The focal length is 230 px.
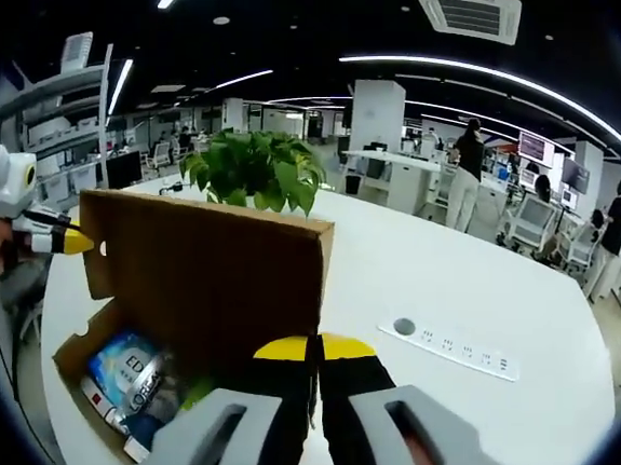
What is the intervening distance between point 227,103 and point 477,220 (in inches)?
240.64

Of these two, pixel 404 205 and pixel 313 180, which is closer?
pixel 313 180

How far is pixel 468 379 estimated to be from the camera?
9.06 inches

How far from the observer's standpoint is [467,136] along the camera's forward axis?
5.967 feet

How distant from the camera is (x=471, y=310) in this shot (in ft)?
1.209

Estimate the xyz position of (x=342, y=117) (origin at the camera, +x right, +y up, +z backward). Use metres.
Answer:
(0.813, 2.945, -5.237)

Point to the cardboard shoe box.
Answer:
[82, 352]

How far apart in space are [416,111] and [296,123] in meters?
3.258

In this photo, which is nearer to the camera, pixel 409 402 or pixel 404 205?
pixel 409 402

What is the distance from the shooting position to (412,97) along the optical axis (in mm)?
4646

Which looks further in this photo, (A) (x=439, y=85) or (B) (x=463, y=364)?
(A) (x=439, y=85)

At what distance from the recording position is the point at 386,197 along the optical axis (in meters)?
3.768

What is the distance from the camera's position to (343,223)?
0.733 meters

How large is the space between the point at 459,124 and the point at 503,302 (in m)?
6.202

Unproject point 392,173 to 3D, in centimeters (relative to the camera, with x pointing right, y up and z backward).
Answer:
(107.6, 78.4, -279.3)

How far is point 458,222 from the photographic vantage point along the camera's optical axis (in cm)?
216.6

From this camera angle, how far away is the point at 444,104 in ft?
13.964

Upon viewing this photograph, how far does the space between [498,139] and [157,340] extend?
21.944ft
